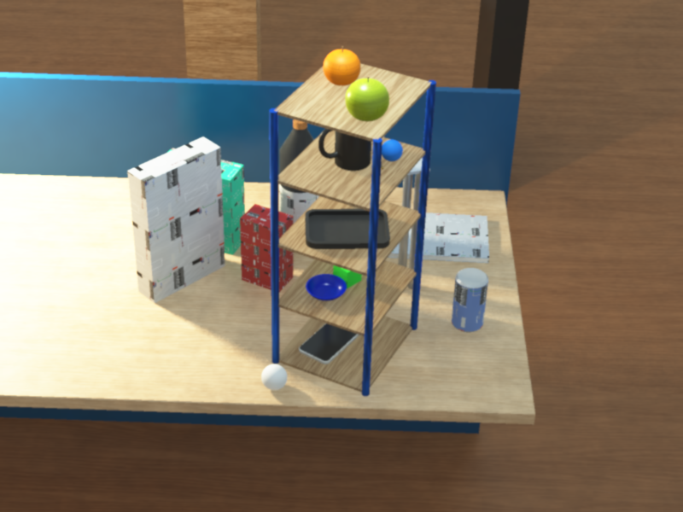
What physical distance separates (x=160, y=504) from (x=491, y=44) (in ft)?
6.060

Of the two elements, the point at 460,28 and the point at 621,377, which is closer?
the point at 621,377

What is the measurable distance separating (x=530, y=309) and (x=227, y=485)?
1.163 meters

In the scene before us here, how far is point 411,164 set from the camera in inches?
91.99

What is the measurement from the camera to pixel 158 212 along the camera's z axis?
256.2 centimetres

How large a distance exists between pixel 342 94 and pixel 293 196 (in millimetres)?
536

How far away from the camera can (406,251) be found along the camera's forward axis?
276.5cm

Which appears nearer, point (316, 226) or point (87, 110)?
point (316, 226)

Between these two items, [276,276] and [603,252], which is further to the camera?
[603,252]

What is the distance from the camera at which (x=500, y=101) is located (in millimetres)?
2906

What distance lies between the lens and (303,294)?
2477 millimetres

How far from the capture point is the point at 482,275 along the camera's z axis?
101.70 inches

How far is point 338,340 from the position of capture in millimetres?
2575

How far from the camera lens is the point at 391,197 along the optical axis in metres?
3.017

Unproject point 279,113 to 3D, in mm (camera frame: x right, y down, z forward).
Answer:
(-106, -244, 2199)

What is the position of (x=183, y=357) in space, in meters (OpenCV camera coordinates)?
(-0.313, 0.201, 2.546)

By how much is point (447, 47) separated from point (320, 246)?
316.2 centimetres
